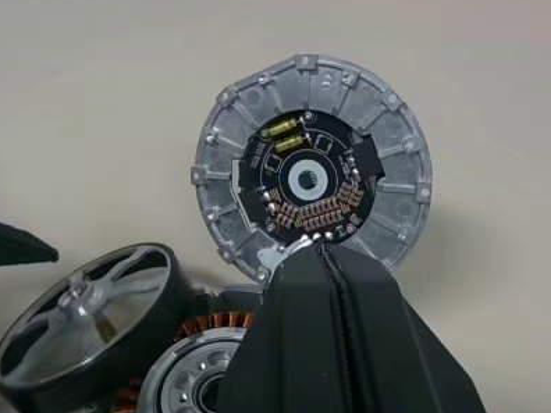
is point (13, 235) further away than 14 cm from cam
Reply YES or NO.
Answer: YES.
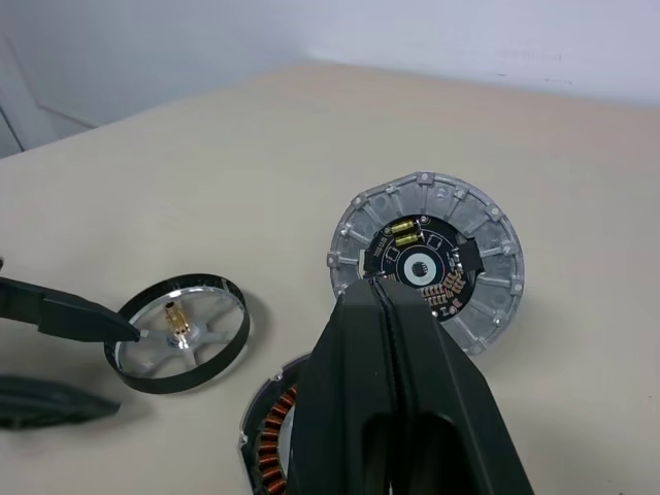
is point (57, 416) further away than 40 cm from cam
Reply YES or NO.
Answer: NO.
